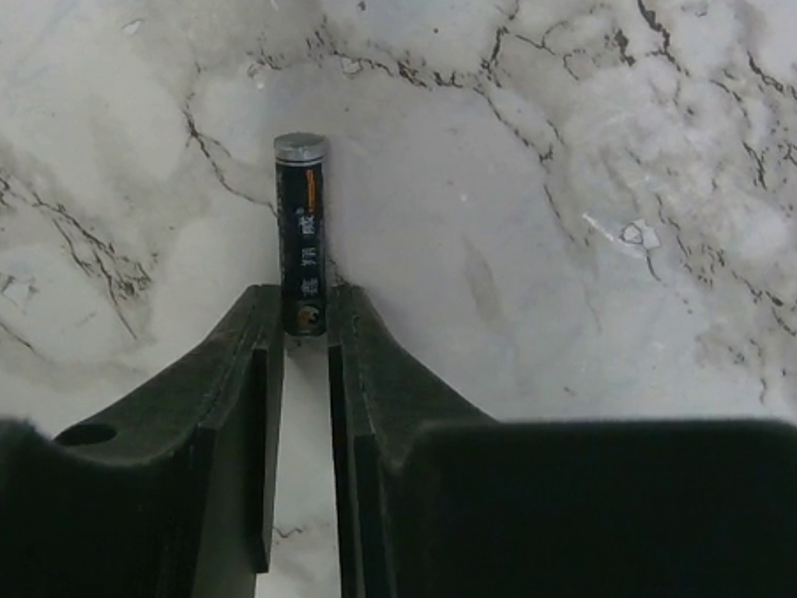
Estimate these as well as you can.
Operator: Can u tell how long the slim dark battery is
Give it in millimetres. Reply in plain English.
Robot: Maybe 44 millimeters.
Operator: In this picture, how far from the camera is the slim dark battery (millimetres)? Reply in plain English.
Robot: I'd estimate 139 millimeters.
